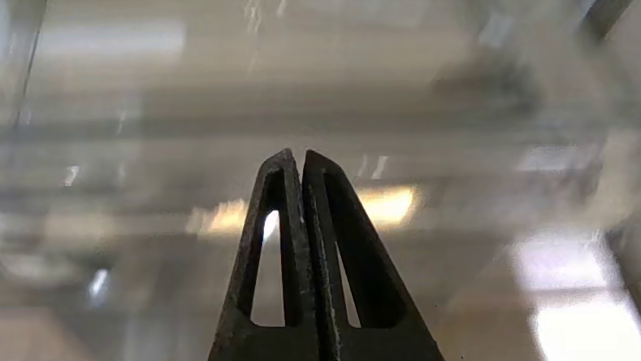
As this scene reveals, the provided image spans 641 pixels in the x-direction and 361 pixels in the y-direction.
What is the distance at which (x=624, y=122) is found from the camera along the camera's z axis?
1.179ft

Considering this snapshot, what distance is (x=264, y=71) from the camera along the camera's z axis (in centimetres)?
46.9

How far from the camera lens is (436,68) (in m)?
0.489

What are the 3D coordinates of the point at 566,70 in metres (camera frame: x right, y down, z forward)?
(0.183, -0.083, 0.419)

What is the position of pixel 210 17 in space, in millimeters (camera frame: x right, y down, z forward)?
(-99, -146, 461)

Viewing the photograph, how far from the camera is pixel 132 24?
45.5 cm

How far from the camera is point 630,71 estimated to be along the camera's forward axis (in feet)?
1.175

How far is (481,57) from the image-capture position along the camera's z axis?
48.9 cm

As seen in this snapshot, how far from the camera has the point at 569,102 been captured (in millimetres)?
412

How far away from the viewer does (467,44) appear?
492mm

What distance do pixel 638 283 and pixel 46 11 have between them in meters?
0.496

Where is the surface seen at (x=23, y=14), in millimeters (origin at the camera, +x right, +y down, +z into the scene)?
(-260, -146, 432)

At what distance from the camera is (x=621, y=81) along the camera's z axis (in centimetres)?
36.6
